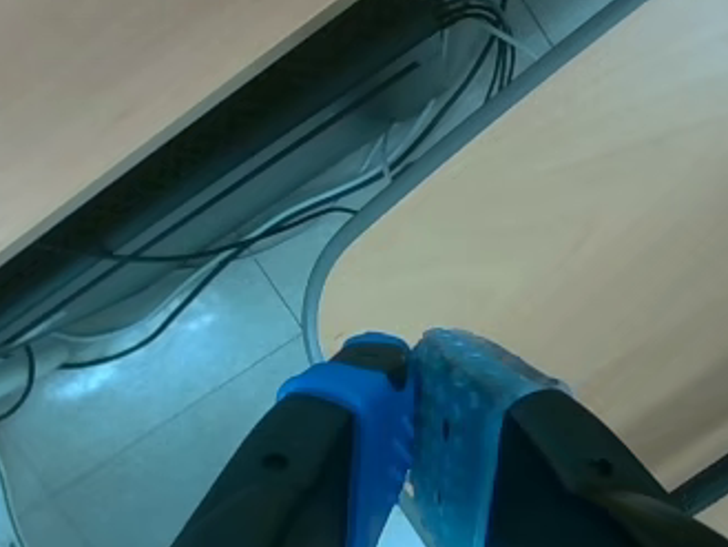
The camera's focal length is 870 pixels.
**What's the depth to pixel column 58, row 362?**
1200 mm

**By what amount is pixel column 206, row 437 deeper than pixel column 144, row 231?**
609 mm

**How much extra depth does pixel column 377, row 118 have over pixel column 100, row 156?**
328 mm

**For this image, determine the depth of pixel column 118, row 204.**
573 mm

**How much distance separates the camera from pixel column 182, row 300?**
1184 mm

